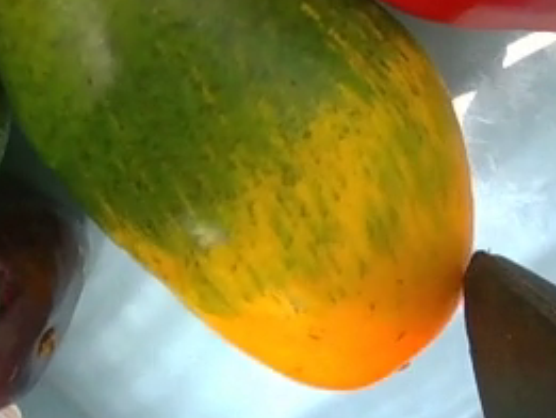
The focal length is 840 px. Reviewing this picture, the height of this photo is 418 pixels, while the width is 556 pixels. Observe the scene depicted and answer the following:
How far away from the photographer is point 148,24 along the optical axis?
122 mm

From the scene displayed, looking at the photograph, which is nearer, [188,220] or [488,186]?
[188,220]

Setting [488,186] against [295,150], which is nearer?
[295,150]

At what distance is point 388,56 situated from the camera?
0.13m

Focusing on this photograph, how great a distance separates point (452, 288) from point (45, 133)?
0.241 feet

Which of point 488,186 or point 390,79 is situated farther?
point 488,186

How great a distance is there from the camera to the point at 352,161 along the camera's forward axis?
5.02 inches

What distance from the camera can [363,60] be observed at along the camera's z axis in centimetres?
12.9

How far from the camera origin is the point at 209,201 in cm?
12.9

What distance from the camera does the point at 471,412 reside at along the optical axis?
21.7 cm

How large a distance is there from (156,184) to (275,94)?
0.02 meters

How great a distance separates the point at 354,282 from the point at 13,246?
0.07m

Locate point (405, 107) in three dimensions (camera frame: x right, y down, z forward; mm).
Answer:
(20, -16, 131)

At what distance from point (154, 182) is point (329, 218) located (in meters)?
0.03

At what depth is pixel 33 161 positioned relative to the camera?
18.1 cm

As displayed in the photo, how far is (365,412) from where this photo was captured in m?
0.22

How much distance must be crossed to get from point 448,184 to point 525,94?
0.05 metres

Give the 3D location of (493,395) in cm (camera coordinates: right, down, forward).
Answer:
(3.4, 2.9, 13.5)

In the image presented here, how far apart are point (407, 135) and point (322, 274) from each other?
0.03m

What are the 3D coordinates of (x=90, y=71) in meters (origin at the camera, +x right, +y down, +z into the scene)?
(-0.028, -0.021, 0.124)

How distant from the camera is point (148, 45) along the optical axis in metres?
0.12
